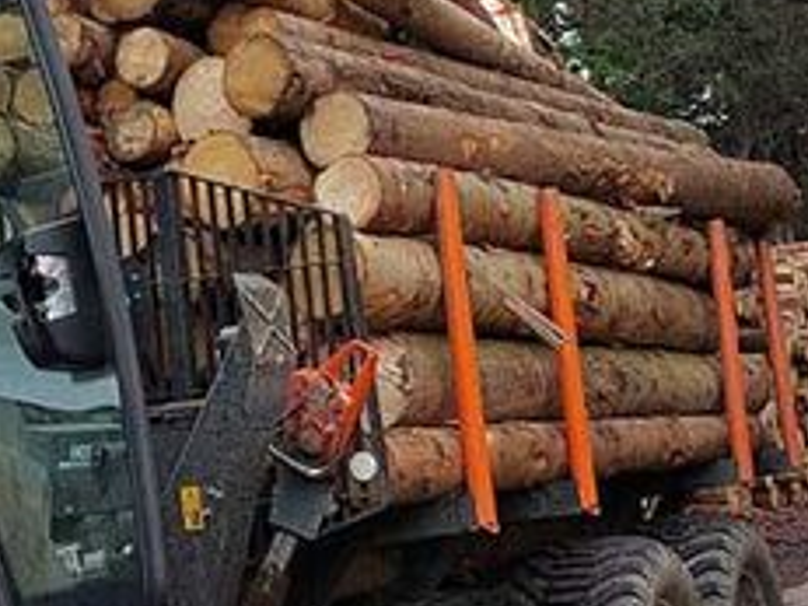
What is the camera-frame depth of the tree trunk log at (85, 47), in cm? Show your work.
Edges: (57, 0), (87, 86)
Real span across the view ≈ 25.3 cm
Span in pixels = √((87 - 57)² + (86 - 0)²) = 91 px
Focal length ≈ 2260 px
Distance from the camera = focal length · real span / span in pixels = 2260 · 25.3 / 91 = 628.3 cm
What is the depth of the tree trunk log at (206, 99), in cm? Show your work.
Edges: (200, 56), (200, 141)
Real span across the view ≈ 23.0 cm
Span in pixels = 141 - 56 = 85 px
Distance from the camera = focal length · real span / span in pixels = 2260 · 23.0 / 85 = 611.5 cm
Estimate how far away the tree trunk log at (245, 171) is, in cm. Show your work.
Edges: (183, 152), (312, 182)
Real span across the view ≈ 35.6 cm
Span in pixels = √((312 - 183)² + (182 - 152)²) = 132 px
Distance from the camera = focal length · real span / span in pixels = 2260 · 35.6 / 132 = 609.5 cm
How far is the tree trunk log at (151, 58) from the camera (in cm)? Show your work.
Edges: (114, 54), (200, 54)
Real span across the view ≈ 23.2 cm
Span in pixels = 200 - 114 = 86 px
Distance from the camera = focal length · real span / span in pixels = 2260 · 23.2 / 86 = 609.7 cm
